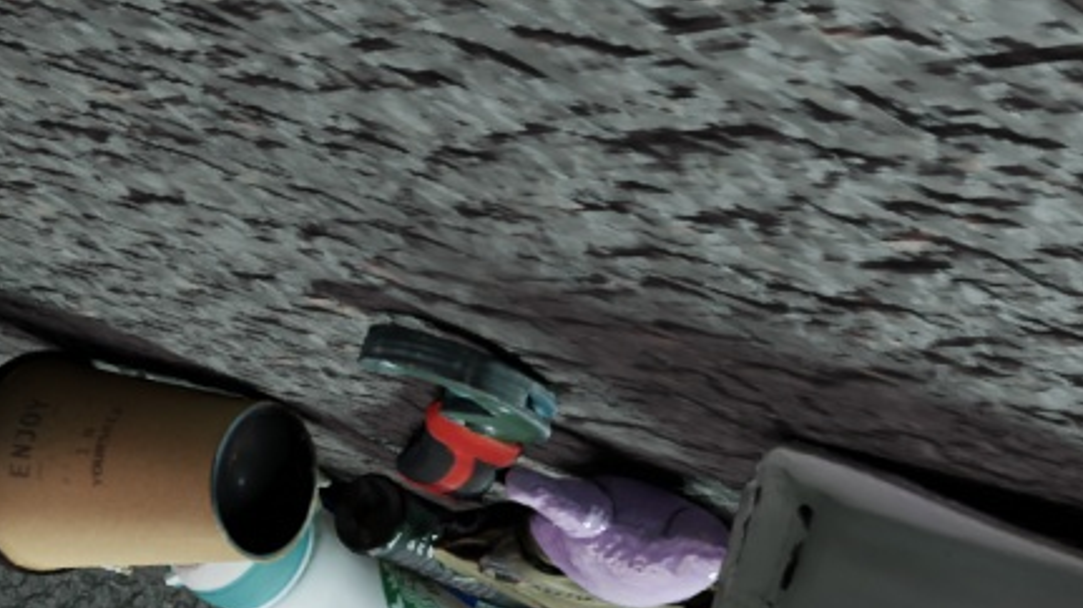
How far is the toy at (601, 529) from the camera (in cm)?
74.2
